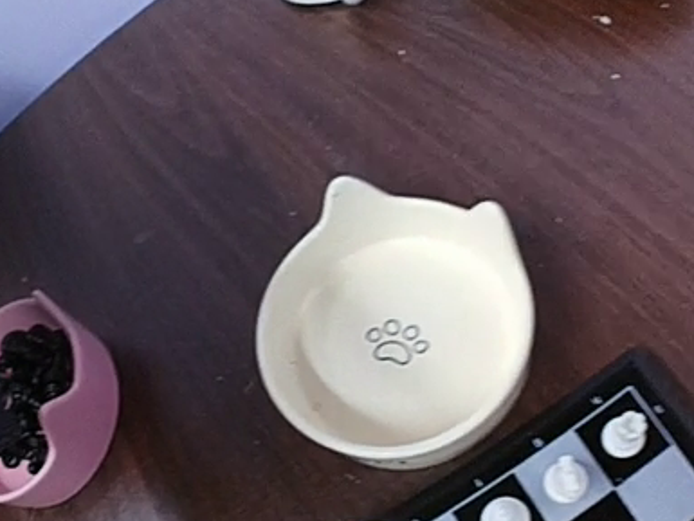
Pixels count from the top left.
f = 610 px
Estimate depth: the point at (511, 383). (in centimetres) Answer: 24.0cm
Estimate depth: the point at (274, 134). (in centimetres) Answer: 40.0cm
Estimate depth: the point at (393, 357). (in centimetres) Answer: 29.1cm
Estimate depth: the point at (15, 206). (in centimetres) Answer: 45.8cm
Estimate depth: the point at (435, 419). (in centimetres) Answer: 26.8cm
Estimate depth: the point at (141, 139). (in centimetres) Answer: 44.3cm
